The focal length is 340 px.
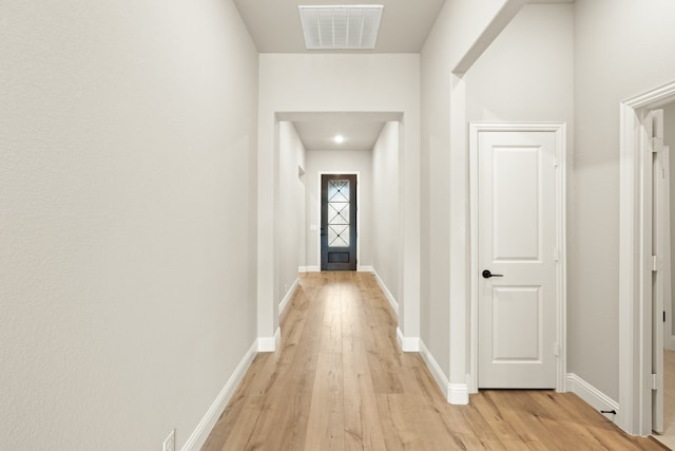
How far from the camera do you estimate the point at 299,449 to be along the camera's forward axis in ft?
6.29

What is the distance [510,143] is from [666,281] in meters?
2.42

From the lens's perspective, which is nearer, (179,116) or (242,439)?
(179,116)

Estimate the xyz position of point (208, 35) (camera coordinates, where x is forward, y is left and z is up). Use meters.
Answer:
(2.05, 0.77, 1.14)

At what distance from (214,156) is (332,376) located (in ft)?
6.36

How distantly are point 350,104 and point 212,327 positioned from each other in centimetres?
237

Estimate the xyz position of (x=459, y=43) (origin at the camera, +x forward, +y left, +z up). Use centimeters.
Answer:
(230, -82, 122)

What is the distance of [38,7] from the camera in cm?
90

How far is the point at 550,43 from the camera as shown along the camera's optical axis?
261cm

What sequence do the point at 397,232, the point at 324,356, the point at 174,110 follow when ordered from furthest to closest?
the point at 397,232
the point at 324,356
the point at 174,110

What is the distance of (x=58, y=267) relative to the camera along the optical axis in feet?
3.13

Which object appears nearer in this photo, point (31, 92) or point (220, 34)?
point (31, 92)

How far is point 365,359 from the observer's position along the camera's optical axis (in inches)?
124

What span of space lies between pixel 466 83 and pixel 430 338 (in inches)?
83.2

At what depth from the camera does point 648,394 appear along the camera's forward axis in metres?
2.08

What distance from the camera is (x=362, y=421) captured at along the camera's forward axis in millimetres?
2184

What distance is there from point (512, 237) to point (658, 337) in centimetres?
102

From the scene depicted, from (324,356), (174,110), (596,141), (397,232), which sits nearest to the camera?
(174,110)

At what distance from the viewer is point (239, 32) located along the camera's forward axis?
270 centimetres

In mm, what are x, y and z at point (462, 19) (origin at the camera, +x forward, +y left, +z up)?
(2244, -820, 1349)

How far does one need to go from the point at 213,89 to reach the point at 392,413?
2.40m

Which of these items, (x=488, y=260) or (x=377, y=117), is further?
(x=377, y=117)

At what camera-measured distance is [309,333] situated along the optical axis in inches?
152
